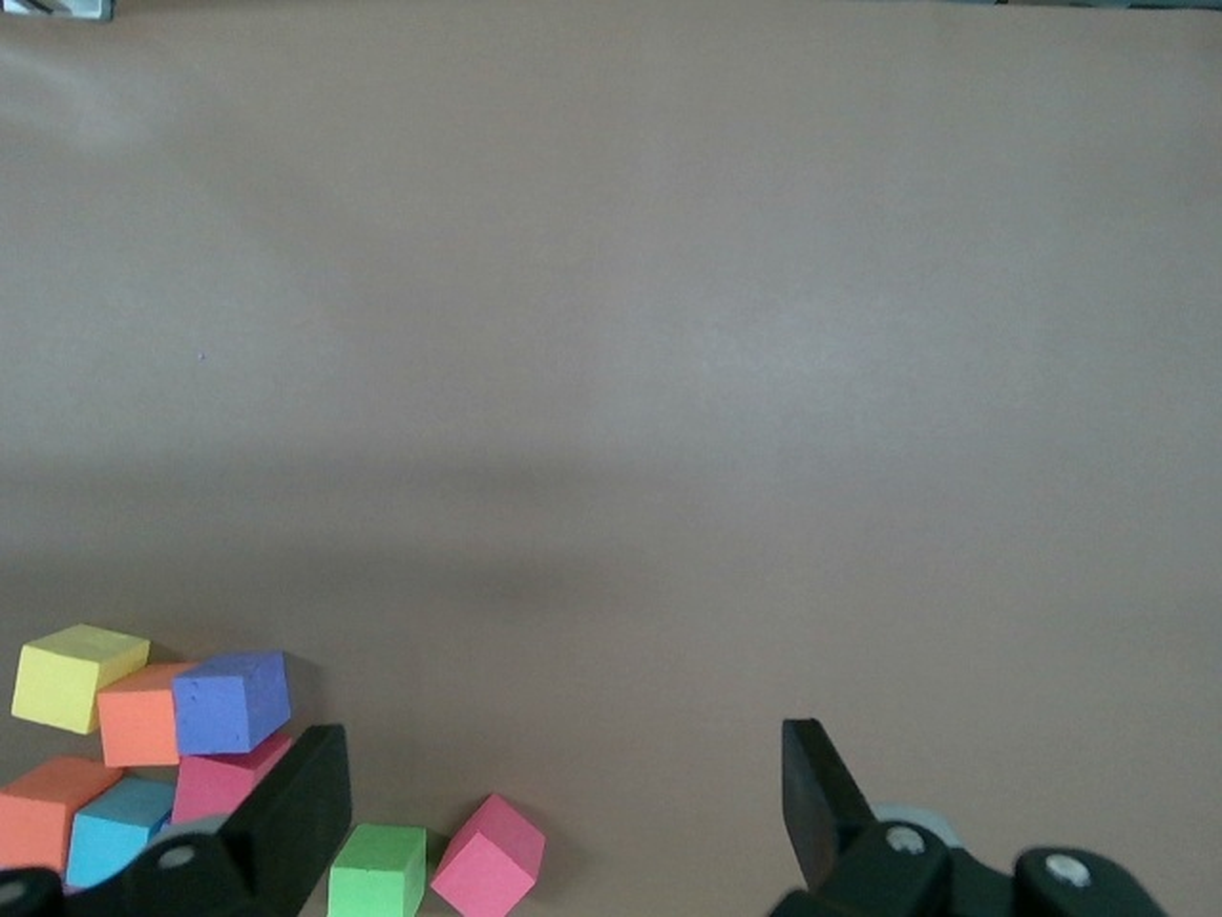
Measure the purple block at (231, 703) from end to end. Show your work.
Actual size ≈ 7.9 cm
Endpoints: (229, 654), (234, 753)
Size in the image = √((234 - 229)² + (753 - 654)²) = 99 px
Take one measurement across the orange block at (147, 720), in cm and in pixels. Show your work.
Actual size ≈ 7.7 cm
Endpoints: (146, 666), (149, 764)
Size in the image = √((149 - 146)² + (764 - 666)²) = 98 px
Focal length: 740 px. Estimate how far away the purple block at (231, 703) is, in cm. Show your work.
Distance from the camera = focal length · actual size / size in the image = 740 · 7.9 / 99 = 59.1 cm
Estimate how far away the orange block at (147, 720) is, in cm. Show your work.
Distance from the camera = focal length · actual size / size in the image = 740 · 7.7 / 98 = 58.1 cm
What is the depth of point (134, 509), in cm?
61.9
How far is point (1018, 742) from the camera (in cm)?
59.2
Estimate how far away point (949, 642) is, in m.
0.59
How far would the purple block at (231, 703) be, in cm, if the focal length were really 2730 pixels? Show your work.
Distance from the camera = focal length · actual size / size in the image = 2730 · 7.9 / 99 = 217.8 cm
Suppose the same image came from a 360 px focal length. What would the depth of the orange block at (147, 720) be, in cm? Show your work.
Distance from the camera = focal length · actual size / size in the image = 360 · 7.7 / 98 = 28.3 cm
